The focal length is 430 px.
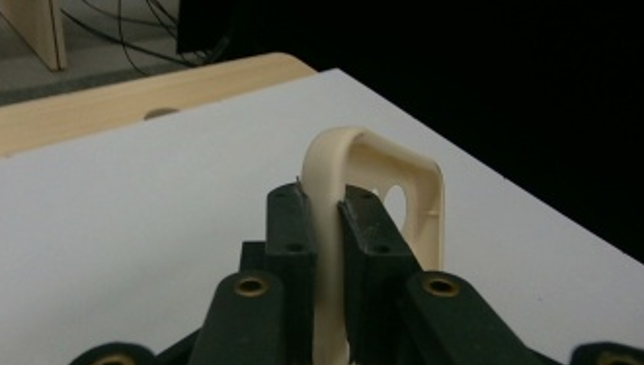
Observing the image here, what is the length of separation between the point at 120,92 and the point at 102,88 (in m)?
0.019

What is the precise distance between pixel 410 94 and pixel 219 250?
94.8cm

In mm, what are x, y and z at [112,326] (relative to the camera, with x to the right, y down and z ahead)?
(-121, 83, 232)

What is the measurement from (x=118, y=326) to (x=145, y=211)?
0.307 ft

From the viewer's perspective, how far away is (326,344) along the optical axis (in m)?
0.095

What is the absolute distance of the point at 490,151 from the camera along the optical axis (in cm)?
105.4

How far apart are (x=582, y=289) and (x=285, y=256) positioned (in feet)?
1.232

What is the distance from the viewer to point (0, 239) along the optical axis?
9.86 inches

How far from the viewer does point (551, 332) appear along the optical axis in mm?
327

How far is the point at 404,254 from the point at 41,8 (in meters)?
1.739

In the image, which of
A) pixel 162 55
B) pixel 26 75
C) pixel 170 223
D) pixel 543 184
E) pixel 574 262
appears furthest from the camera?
pixel 162 55

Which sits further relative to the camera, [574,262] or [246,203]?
[574,262]

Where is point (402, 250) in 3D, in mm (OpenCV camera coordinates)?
(15, 13, 80)

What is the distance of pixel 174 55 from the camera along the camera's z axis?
5.873ft

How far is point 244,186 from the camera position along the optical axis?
35.2cm

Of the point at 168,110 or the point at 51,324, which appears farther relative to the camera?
the point at 168,110

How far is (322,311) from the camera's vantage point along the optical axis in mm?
95

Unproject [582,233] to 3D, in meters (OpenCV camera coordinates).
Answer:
(0.248, 0.049, 0.425)

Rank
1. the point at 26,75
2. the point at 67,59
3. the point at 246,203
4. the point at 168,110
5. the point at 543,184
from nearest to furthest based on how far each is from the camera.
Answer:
the point at 246,203, the point at 168,110, the point at 543,184, the point at 26,75, the point at 67,59

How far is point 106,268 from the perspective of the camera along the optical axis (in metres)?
0.259

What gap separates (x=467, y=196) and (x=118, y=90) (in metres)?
0.376

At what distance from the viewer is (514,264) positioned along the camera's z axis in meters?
0.371

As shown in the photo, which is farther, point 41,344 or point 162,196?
point 162,196
